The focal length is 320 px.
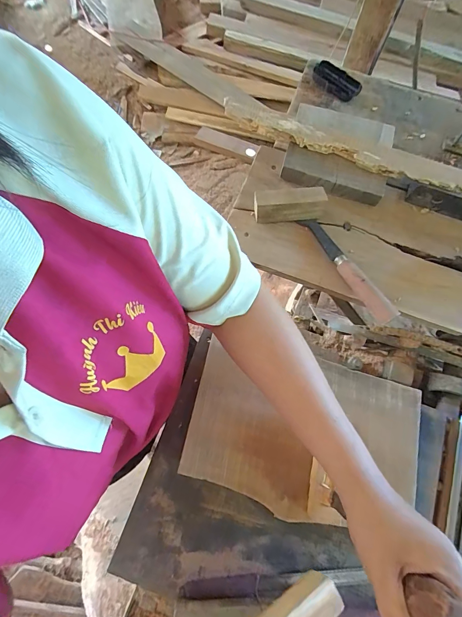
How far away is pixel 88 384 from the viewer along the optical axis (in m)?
0.217

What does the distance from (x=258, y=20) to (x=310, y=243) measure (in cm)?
231.2

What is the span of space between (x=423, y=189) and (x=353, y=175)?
12.8 cm

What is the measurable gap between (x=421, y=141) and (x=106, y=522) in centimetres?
121.3

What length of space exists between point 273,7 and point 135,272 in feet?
8.691

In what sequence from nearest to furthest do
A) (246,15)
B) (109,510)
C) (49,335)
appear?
1. (49,335)
2. (109,510)
3. (246,15)

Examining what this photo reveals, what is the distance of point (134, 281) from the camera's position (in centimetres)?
23.7

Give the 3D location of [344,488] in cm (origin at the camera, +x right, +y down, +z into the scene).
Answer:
(9.4, 14.9, 26.2)

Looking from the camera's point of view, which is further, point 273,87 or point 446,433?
point 273,87

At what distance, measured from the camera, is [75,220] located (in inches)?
7.39

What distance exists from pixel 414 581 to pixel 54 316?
29.8 cm

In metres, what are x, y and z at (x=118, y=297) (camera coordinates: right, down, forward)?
(-0.078, -0.008, 0.220)

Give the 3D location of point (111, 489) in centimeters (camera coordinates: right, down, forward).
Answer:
(-35.6, 53.9, 94.4)

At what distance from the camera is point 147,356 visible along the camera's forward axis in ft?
0.824

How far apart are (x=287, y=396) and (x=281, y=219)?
0.385 meters

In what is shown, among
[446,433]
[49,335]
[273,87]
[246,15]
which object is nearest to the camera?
[49,335]

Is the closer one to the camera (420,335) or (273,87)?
(420,335)

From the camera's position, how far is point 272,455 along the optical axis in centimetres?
49.1

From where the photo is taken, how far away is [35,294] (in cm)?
18.2

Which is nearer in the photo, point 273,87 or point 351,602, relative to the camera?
point 351,602

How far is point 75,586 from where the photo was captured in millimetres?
794

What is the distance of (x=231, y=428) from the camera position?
1.679 ft

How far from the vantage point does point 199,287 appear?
0.910 ft
